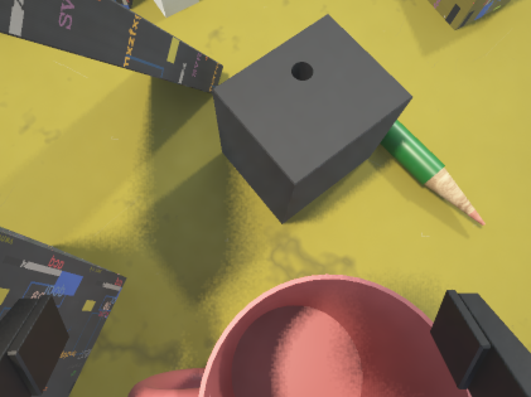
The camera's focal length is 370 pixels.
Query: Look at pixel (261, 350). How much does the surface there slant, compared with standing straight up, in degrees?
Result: 90 deg
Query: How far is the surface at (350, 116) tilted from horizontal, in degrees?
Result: 0 deg
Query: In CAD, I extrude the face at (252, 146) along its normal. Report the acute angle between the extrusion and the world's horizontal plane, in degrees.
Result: 1 deg
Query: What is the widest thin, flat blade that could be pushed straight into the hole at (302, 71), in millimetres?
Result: 9 mm
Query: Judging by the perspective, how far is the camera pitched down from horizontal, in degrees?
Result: 71 deg
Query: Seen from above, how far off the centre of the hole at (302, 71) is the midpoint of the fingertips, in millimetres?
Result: 103 mm
